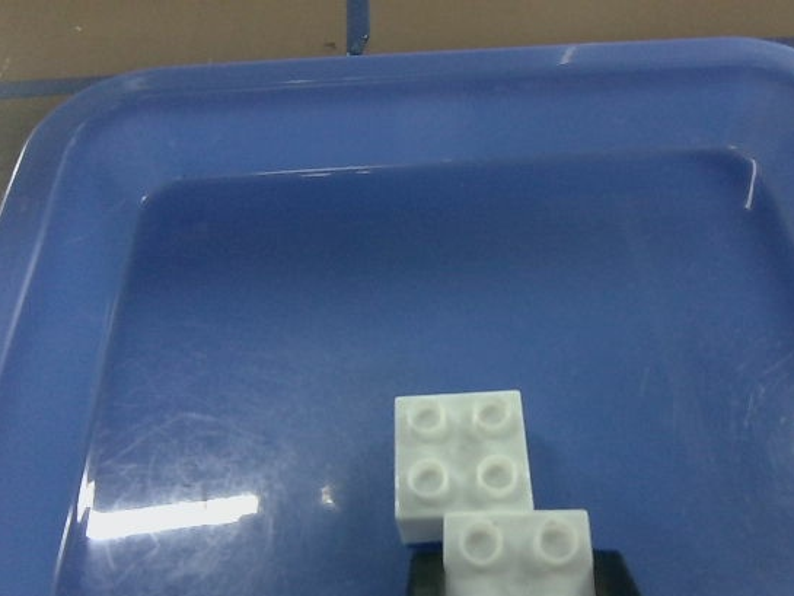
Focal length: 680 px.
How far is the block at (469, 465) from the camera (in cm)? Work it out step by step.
Actual size ≈ 3.1 cm
Edges: (395, 470), (528, 462)
Apparent size = √((528 − 395)² + (470 − 462)²) = 133 px
Depth = focal length × actual size ÷ apparent size = 680 × 3.1 ÷ 133 = 15.8 cm
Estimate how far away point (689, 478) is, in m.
0.180
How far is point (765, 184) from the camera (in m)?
0.236
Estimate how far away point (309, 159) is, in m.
0.237
